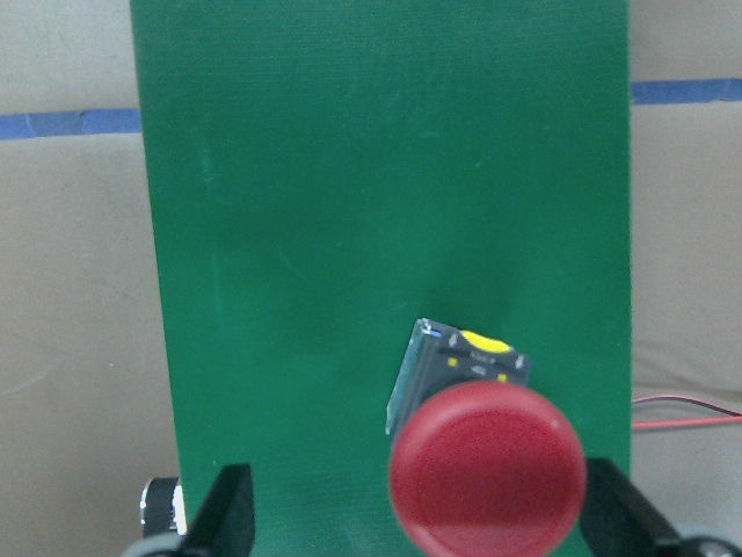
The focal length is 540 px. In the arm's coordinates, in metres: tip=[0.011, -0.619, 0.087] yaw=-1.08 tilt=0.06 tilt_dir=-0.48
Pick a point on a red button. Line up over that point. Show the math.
Red button: pixel (487, 471)
Spot straight below the gripper: (413, 472)
Offset right in the image: about 0.016 m
Offset up in the image: about 0.012 m
Image right, in the arm's axes = (cos(yaw), sin(yaw)) = (cos(-1.08), sin(-1.08)) = (0.471, -0.882)
Image up, in the arm's axes = (-sin(yaw), cos(yaw)) = (0.882, 0.471)
Move = offset right * image right + offset up * image up = 0.016 * (0.471, -0.882) + 0.012 * (0.882, 0.471) = (0.018, -0.008) m
New position = tip + move = (0.011, -0.619) + (0.018, -0.008) = (0.029, -0.627) m
Length of the move = sqrt(0.018^2 + (-0.008)^2) = 0.01970 m
Lined up to begin with (within 0.02 m)? 0.01970 < 0.02, so yes
